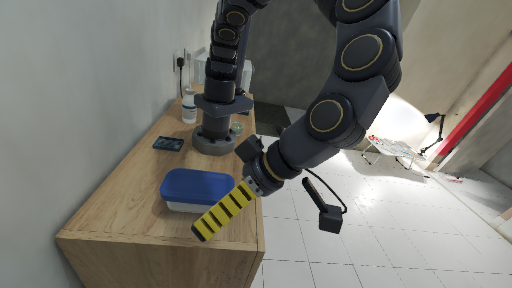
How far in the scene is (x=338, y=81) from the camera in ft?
0.543

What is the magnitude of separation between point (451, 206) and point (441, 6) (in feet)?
6.350

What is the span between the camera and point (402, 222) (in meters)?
1.622

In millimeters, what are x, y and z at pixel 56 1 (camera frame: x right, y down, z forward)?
(-321, -229, 305)

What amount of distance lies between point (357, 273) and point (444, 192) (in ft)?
5.933

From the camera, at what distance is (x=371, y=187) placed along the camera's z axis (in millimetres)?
1949

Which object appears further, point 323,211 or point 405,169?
point 405,169

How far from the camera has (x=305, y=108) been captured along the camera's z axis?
352.4 cm

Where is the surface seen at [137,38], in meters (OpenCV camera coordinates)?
(-0.345, -0.307, 0.553)

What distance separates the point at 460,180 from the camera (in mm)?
2385

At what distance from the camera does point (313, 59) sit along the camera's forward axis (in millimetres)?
3065

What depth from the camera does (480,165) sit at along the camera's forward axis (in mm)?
2642

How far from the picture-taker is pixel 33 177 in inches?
12.22

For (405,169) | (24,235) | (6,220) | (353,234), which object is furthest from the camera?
(405,169)

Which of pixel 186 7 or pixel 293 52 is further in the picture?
pixel 293 52

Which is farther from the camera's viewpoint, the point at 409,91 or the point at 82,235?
the point at 409,91

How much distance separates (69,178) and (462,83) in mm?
3330

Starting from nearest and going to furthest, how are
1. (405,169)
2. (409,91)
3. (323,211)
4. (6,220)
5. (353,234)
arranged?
(323,211) < (6,220) < (353,234) < (409,91) < (405,169)

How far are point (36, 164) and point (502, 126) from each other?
12.407 ft

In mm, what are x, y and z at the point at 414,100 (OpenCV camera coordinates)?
(1860, -510, 2226)

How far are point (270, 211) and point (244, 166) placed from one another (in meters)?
1.313

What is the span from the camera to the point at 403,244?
1.432 metres

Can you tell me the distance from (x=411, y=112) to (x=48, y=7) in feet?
9.853
